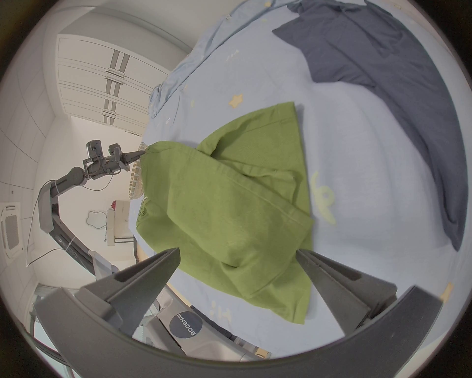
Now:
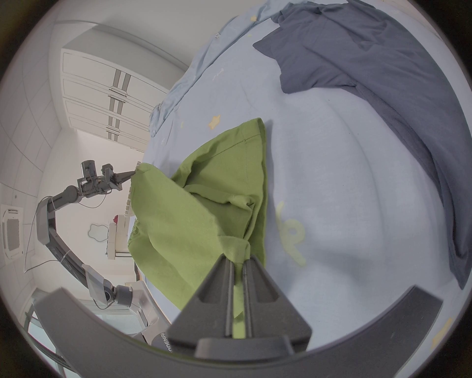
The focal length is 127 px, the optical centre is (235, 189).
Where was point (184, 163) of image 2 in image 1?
[208, 139]
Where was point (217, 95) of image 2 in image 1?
[235, 75]
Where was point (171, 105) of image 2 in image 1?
[175, 85]
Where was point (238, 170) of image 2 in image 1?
[274, 145]
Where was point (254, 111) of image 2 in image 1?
[282, 93]
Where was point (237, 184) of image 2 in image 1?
[273, 157]
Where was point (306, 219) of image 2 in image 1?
[336, 187]
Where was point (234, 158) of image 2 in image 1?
[268, 135]
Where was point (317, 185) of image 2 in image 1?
[344, 160]
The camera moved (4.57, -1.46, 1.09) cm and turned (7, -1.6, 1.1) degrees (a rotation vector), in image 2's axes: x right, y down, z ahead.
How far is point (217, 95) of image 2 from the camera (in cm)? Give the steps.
Same point in image 1: (235, 75)
Lens distortion: too large to triangulate
Depth by eye ≈ 25.9 cm
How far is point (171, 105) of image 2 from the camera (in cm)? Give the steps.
Same point in image 1: (175, 85)
Lens distortion: too large to triangulate
Depth by eye ≈ 65.9 cm
